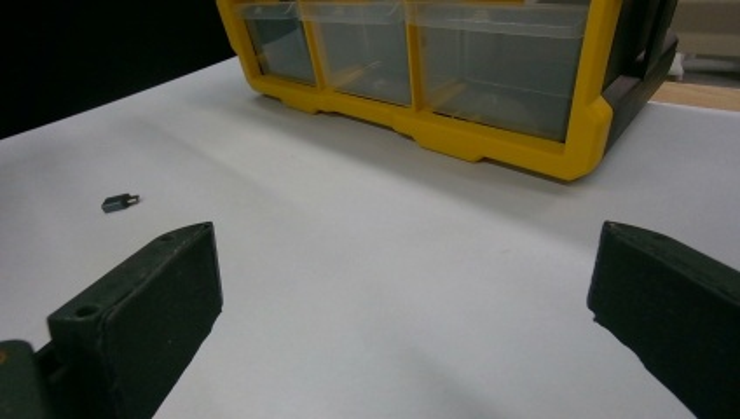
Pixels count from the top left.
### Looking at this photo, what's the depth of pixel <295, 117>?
394 millimetres

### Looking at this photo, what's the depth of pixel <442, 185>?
262 millimetres

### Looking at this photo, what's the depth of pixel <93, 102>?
652 millimetres

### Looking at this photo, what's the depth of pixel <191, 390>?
168 millimetres

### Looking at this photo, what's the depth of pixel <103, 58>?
649 millimetres

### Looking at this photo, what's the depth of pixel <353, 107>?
347 millimetres

